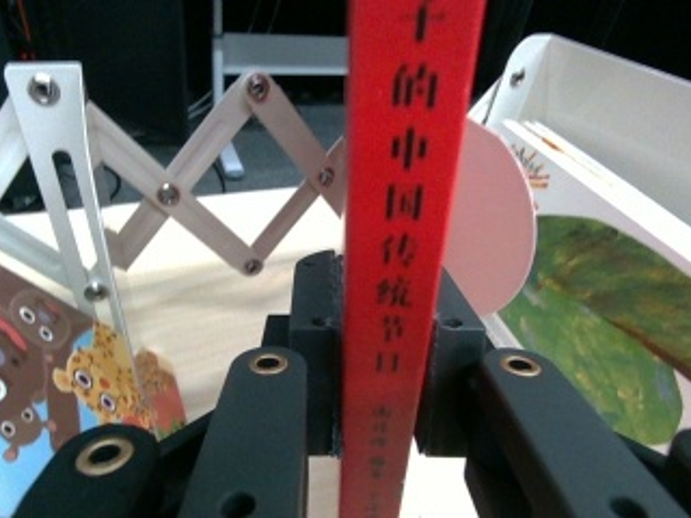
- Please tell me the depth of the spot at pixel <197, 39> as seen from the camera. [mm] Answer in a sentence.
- It's 2171 mm away.
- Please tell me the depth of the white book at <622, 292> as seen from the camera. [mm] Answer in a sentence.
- It's 202 mm away.
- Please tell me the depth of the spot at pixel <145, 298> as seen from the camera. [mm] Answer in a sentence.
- It's 290 mm away.
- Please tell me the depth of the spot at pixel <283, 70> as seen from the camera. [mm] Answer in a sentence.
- It's 2057 mm away.
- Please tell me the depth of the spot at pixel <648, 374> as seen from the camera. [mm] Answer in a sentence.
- It's 196 mm away.
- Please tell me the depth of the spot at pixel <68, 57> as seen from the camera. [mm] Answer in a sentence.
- It's 1522 mm away.
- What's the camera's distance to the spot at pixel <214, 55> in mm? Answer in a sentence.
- It's roughly 1886 mm from the lens.
